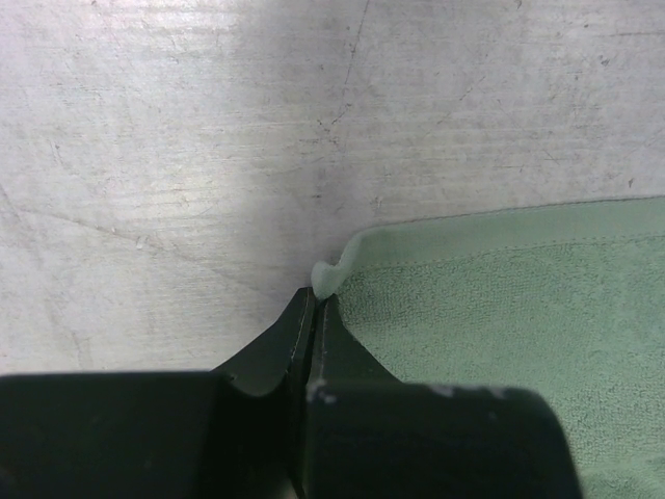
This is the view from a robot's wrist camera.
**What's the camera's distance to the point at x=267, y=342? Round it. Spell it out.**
four inches

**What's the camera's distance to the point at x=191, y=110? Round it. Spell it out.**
five inches

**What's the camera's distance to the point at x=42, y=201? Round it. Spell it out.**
five inches

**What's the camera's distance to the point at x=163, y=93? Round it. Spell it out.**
five inches

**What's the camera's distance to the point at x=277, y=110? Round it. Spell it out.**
five inches

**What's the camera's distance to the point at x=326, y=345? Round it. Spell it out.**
four inches

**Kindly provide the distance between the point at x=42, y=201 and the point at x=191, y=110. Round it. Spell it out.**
two inches

